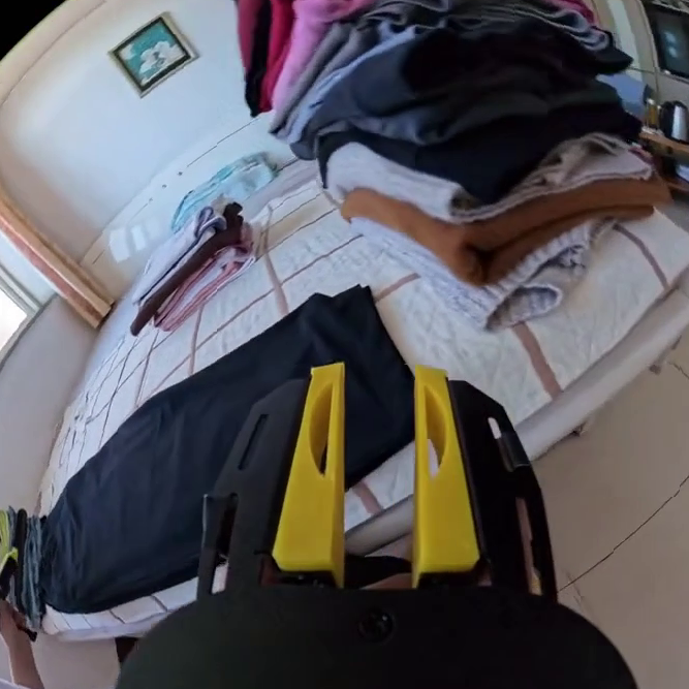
Question: Find the distance between pixel 137,363 and the camera. Roughly is fine.
Answer: 677 millimeters

Question: What is the depth value of pixel 161,252? Roughly is fine.
Answer: 646 millimeters

Question: Looking at this photo, what's the depth of pixel 421,182? Roughly is fine.
Answer: 191 millimeters

Question: Pixel 288,503 from pixel 161,252, distance? Roughly is fine.
Answer: 780 millimeters

Question: Work out how far pixel 611,571 is from the camera's viewpoint. Roughly is fine.
Answer: 346 millimeters

Question: What's the as-the-crow-flies distance from pixel 292,171 to pixel 137,363? Roughly is fine.
Answer: 1267 millimeters

Question: From this vantage point, how far off is pixel 288,503? Roughly is fine.
Answer: 65 millimeters

Question: Give me the direct distance from pixel 421,182 to pixel 611,571. Roughly is fine.
Answer: 873 millimeters

